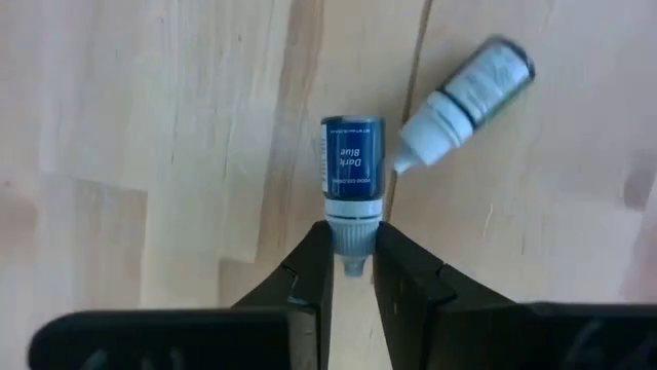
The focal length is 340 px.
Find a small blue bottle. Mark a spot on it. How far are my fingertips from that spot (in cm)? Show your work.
Where the fingertips would meet: pixel (359, 240), depth ~ 10.9 cm
Small blue bottle: pixel (352, 133), depth ~ 9.2 cm
Ahead = object depth - fingertip depth = 9.2 - 10.9 = -1.7 cm
Right of the fingertips ~ -0.3 cm
Down from the fingertips ~ -3.2 cm
Straight-line distance = sqrt(ahead**2 + right**2 + down**2) = sqrt((-1.7)**2 + (-0.3)**2 + (-3.2)**2) = 3.6 cm
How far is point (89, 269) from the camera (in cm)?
13.0
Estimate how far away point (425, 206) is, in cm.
11.8
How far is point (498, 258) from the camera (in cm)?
11.9
